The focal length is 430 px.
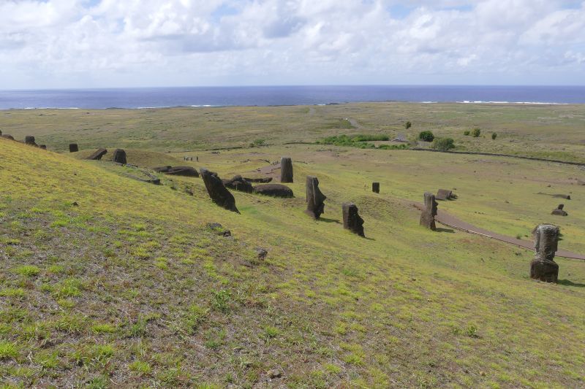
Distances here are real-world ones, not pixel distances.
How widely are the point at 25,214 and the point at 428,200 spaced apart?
2682 centimetres

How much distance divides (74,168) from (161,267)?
16.3 metres

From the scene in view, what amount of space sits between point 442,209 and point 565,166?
43.3m

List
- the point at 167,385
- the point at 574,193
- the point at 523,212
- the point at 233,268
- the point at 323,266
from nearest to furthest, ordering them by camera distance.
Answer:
the point at 167,385, the point at 233,268, the point at 323,266, the point at 523,212, the point at 574,193

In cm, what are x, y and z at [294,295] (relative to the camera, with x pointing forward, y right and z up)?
(1412, 6, -335)

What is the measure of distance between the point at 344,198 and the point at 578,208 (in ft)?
83.1

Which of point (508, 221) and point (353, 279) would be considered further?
point (508, 221)

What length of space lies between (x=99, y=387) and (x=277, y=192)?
26.8 meters

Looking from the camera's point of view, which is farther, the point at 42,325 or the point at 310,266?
the point at 310,266

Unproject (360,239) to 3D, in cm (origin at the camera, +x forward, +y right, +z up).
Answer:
(2689, 425, -280)

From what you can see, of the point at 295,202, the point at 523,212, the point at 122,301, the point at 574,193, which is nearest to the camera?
the point at 122,301

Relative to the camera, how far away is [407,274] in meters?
19.3

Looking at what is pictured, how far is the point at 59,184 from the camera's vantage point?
831 inches

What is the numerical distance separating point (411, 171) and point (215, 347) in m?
57.0

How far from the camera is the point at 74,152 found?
45406 mm

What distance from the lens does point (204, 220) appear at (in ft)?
69.8

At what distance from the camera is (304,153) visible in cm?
7700

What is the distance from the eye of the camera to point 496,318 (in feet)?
52.4

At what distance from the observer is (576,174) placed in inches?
2480

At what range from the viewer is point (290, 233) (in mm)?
24281

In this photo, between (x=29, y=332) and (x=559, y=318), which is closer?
(x=29, y=332)

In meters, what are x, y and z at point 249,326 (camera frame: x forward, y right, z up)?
(11.59, -1.16, -3.59)

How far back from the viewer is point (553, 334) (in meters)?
15.4
